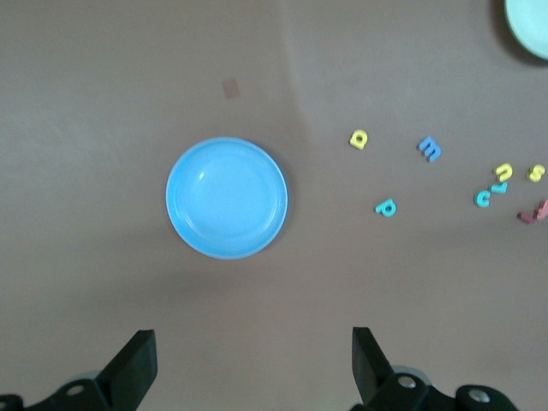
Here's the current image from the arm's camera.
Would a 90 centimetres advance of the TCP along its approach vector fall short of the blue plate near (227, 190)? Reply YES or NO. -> NO
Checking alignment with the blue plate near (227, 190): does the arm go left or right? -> To grasp the blue plate near (227, 190), the jaws have to slide left.
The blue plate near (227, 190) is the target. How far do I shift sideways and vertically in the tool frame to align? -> The sideways and vertical offset from the gripper's axis to the blue plate near (227, 190) is 7.3 centimetres to the left and 5.9 centimetres up.
